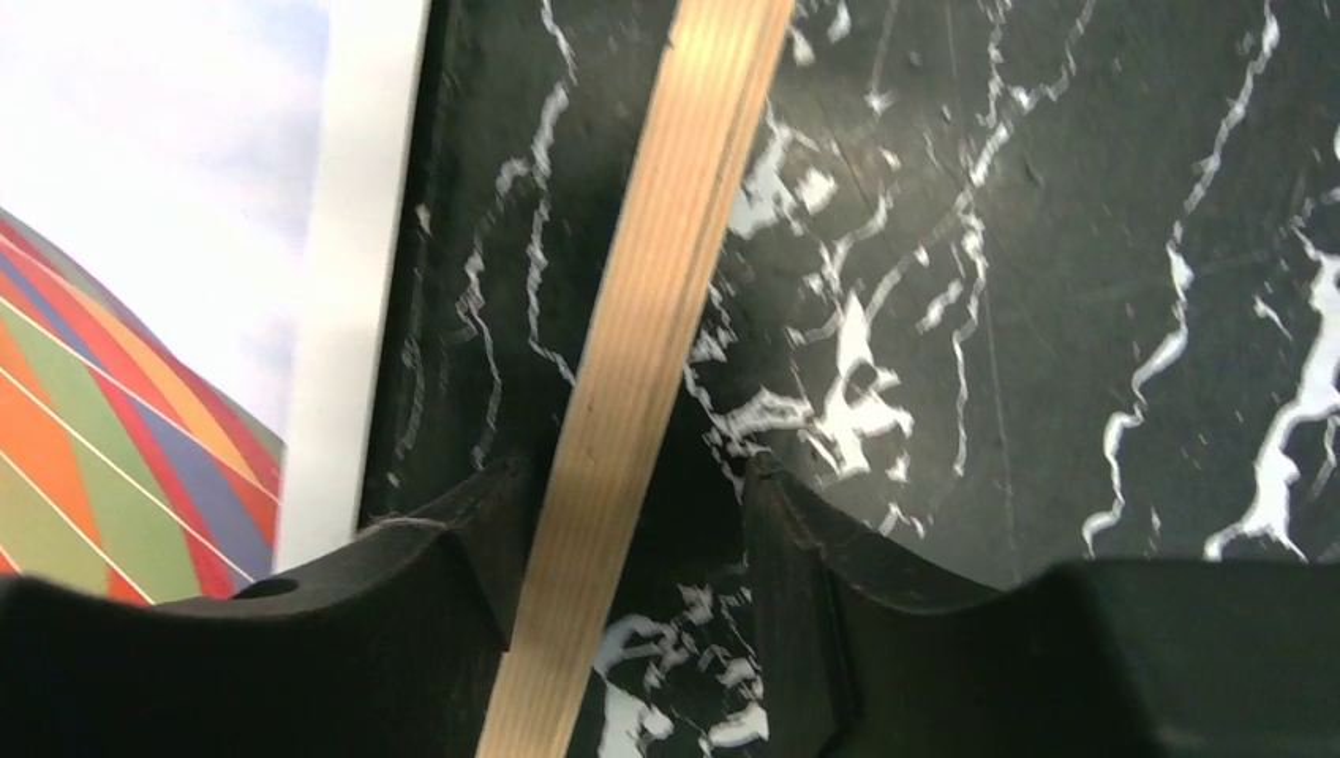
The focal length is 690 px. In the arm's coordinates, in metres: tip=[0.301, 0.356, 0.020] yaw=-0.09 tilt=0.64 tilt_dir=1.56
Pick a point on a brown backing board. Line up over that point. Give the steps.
Brown backing board: pixel (722, 48)
Spot straight below the gripper: (635, 467)
Offset right in the picture ≈ 0.018 m
Offset up in the picture ≈ 0.083 m
Picture right, in the arm's axes = (cos(yaw), sin(yaw)) = (cos(-0.09), sin(-0.09)) = (0.996, -0.090)
Picture up, in the arm's axes = (-sin(yaw), cos(yaw)) = (0.090, 0.996)
Move = offset right * picture right + offset up * picture up = 0.018 * (0.996, -0.090) + 0.083 * (0.090, 0.996) = (0.025, 0.081) m
Target = tip + move = (0.301, 0.356) + (0.025, 0.081) = (0.326, 0.437) m
Distance to move = sqrt(0.025^2 + 0.081^2) = 0.085 m
Lined up already (within 0.02 m)? 0.085 >= 0.02, so no
